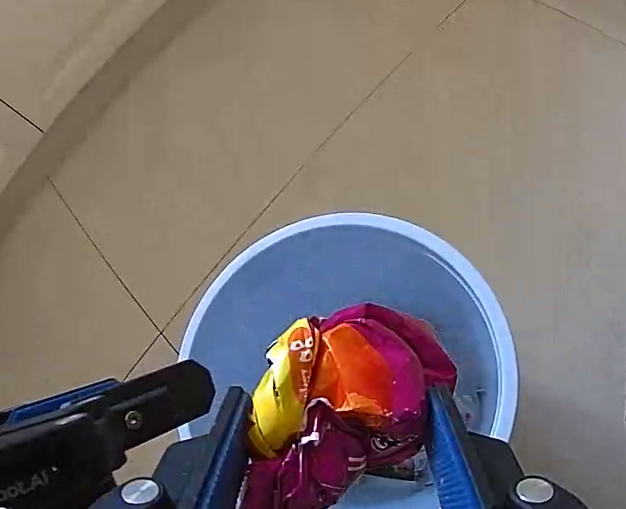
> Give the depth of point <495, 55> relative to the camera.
Maybe 67.0 centimetres.
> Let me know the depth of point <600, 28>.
Maybe 62.7 centimetres.
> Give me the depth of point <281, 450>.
Estimated at 10.8 centimetres.
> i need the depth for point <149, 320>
Roughly 70.7 centimetres from the viewpoint.
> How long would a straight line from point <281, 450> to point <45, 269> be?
Approximately 87.6 centimetres.
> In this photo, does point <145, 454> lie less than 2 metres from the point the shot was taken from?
Yes.
